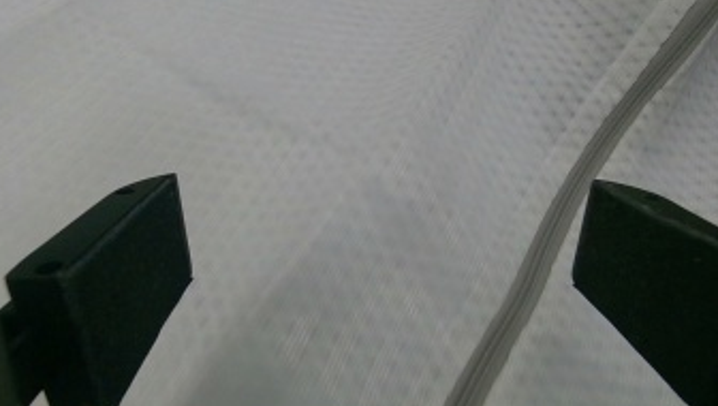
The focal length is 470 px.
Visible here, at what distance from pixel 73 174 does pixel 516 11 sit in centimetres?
21.1

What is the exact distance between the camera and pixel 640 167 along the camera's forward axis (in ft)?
0.640

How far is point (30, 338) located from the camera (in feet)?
0.211

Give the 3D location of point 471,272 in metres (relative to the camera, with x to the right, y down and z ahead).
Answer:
(0.040, 0.025, 0.164)

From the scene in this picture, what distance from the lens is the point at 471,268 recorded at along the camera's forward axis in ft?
0.542

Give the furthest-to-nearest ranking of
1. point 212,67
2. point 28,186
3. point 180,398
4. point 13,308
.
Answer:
point 212,67 > point 28,186 > point 180,398 > point 13,308

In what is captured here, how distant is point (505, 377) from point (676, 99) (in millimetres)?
148

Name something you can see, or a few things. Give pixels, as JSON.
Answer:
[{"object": "zipper", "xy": [582, 180]}]

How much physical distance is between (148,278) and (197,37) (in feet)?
0.533

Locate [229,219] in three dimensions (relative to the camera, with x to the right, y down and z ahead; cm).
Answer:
(-4.8, 0.6, 17.0)

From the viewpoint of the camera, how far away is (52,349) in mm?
66

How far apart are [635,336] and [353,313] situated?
86mm

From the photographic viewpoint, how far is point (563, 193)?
187 millimetres

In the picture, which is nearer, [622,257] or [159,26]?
[622,257]

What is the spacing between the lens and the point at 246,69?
0.677 feet

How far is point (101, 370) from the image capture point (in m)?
0.070

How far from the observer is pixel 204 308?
0.153m

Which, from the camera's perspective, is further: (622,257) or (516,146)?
(516,146)
